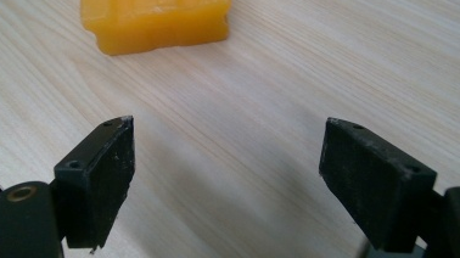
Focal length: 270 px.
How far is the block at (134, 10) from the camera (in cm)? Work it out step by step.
True span ≈ 6.8 cm
Opposite edges: (80, 10), (229, 10)
Span in the image = 229 − 80 = 149 px
Depth = focal length × true span ÷ span in the image = 270 × 6.8 ÷ 149 = 12.3 cm
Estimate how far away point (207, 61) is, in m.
0.14
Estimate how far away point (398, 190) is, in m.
0.06
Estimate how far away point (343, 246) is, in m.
0.11
